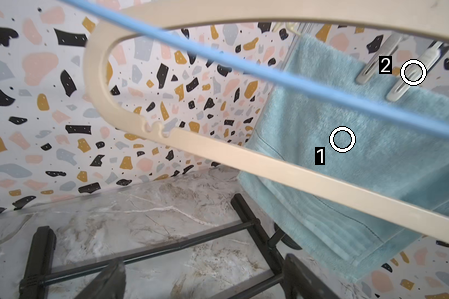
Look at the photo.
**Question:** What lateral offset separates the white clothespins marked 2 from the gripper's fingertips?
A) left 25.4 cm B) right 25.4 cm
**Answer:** B)

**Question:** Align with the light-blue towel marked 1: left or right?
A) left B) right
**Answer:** B)

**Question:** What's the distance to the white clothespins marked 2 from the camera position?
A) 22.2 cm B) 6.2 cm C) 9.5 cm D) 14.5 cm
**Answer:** A)

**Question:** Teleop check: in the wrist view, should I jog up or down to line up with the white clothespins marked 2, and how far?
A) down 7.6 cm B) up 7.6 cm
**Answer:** B)

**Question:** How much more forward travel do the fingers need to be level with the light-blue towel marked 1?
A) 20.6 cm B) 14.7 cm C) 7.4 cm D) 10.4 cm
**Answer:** A)

